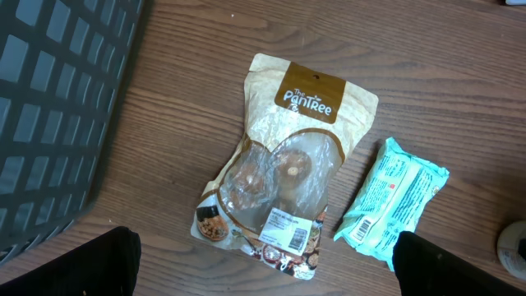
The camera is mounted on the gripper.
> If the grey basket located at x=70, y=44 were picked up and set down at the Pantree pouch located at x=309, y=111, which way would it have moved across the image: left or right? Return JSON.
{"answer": "right"}
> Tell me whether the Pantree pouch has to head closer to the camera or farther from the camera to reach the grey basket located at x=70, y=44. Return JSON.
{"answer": "closer"}
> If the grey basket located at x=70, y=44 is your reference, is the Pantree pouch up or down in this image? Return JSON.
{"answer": "down"}
